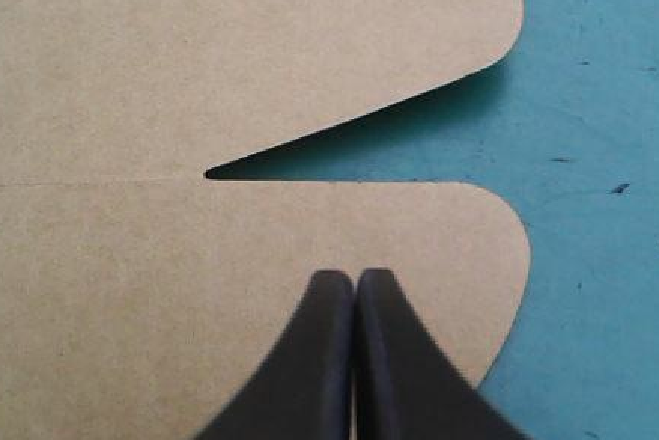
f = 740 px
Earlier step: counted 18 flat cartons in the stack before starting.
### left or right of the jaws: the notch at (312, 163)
Left

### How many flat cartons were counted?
There were 18 flat cartons counted.

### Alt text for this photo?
Two dark gripper tips hover over a brown cardboard piece with a slot, lying on a teal surface.

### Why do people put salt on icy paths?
Salt lowers the freezing point of water, which helps the ice melt.

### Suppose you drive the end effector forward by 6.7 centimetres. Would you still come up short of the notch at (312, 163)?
Yes

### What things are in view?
Brown cardboard, teal surface, dark gripper jaws

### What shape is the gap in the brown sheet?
A narrow wedge

